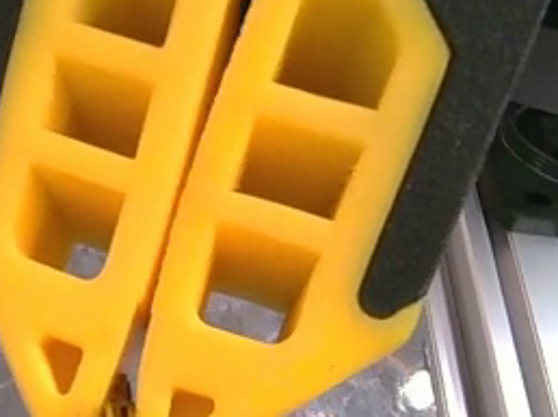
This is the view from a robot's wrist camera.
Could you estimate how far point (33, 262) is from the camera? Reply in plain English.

Maybe 8.7 centimetres.

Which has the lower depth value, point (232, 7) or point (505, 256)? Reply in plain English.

Point (232, 7) is closer.

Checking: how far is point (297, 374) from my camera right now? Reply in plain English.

Its depth is about 8.7 centimetres.

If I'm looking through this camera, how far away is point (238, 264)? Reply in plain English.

I'd say 9.4 centimetres.

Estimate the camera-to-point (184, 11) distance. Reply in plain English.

Estimated at 8.5 centimetres.

